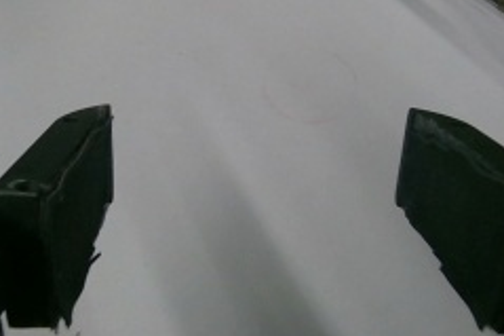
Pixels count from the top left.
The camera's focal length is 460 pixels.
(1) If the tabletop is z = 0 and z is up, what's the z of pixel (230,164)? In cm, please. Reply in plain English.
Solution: It's 0.0 cm up.
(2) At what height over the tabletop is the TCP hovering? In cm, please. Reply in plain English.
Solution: The tips are 6.2 cm up.
